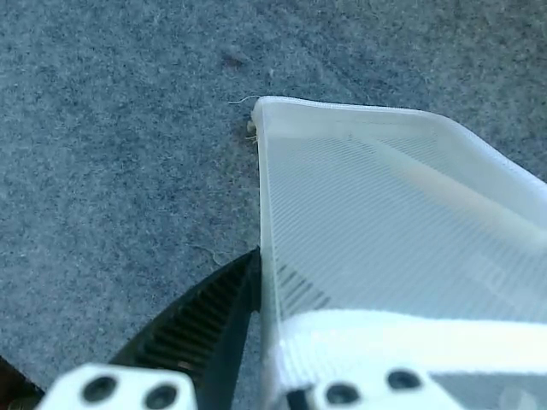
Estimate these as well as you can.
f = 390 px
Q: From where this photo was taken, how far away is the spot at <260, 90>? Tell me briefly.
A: Measured from the camera, the spot at <260, 90> is 277 mm away.
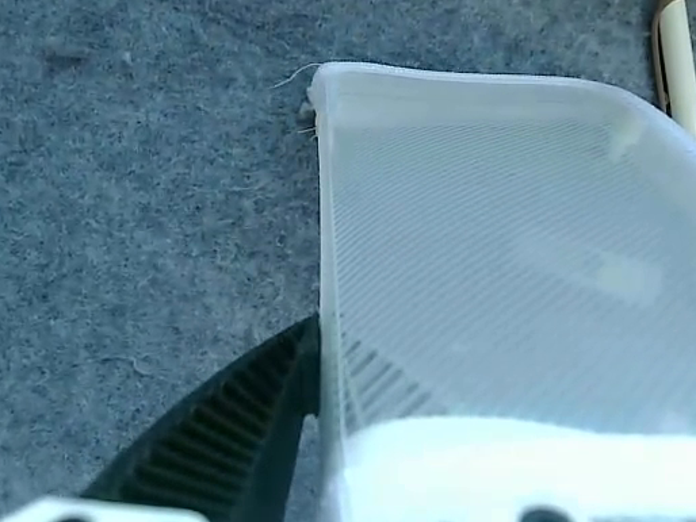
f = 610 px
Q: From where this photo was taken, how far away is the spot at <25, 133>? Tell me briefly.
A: Measured from the camera, the spot at <25, 133> is 268 mm away.
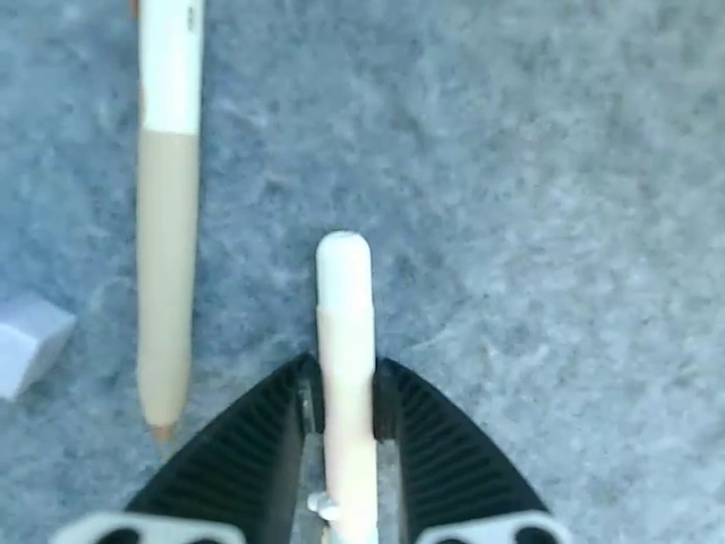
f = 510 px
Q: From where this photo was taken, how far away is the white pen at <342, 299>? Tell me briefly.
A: Measured from the camera, the white pen at <342, 299> is 111 mm away.
